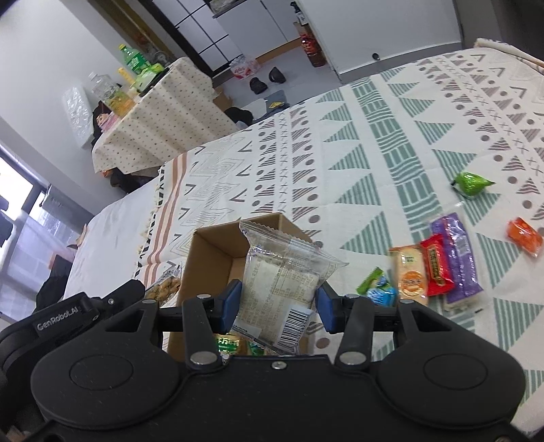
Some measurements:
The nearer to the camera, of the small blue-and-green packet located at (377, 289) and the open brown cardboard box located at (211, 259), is the small blue-and-green packet.
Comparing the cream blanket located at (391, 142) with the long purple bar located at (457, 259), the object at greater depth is the cream blanket.
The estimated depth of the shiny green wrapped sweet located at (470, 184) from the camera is 261 mm.
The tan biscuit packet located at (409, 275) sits 257 mm from the camera.
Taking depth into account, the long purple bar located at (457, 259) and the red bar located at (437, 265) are 27 mm apart.
